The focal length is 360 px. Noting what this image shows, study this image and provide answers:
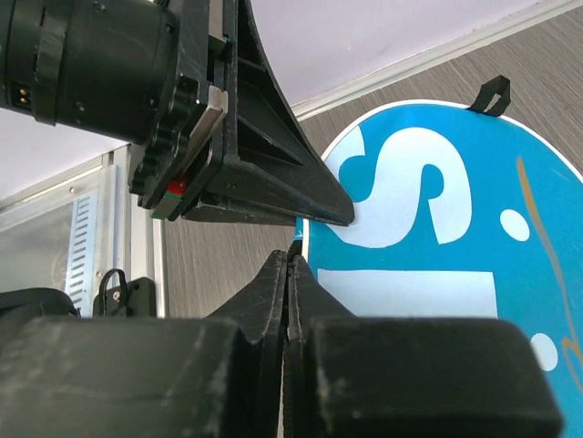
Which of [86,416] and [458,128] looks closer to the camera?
[86,416]

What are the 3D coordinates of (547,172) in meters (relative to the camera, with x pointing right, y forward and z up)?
(0.160, 0.223, 0.029)

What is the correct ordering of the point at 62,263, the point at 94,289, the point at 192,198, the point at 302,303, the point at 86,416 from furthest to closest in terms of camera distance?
the point at 62,263
the point at 94,289
the point at 192,198
the point at 302,303
the point at 86,416

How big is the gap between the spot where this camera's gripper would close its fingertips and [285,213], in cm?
2.6

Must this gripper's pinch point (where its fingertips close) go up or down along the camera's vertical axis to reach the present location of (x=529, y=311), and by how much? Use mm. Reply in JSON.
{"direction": "down", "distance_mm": 32}

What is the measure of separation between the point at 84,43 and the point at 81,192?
1.366ft

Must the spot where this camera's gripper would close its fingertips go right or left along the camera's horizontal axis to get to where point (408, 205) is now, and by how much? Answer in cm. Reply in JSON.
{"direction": "right", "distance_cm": 6.5}

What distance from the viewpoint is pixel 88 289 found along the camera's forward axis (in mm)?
389

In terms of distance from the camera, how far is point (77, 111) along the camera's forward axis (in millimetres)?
125

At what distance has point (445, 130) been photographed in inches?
8.57

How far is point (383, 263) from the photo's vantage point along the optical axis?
0.574ft

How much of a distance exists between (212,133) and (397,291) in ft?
0.363

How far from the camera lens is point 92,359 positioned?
0.103 ft

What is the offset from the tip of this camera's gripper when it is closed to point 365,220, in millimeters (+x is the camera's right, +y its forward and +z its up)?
(40, 33, 17)

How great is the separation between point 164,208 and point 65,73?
0.059 metres

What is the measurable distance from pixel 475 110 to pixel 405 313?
15.1 centimetres

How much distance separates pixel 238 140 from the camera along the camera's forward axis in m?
0.145

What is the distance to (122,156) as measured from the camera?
1.571 feet

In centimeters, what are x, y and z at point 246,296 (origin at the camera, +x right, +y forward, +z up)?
(-1.2, 9.6, -2.1)

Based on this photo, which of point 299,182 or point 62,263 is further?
point 62,263

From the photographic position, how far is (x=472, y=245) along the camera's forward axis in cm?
19.4

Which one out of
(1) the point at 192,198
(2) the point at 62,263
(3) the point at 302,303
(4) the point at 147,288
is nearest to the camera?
(3) the point at 302,303

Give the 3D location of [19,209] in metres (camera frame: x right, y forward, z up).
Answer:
(-0.381, 0.492, 0.013)

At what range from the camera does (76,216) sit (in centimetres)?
45.1

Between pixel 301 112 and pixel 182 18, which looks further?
pixel 301 112

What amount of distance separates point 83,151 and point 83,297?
0.209 metres

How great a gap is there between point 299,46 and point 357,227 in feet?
1.017
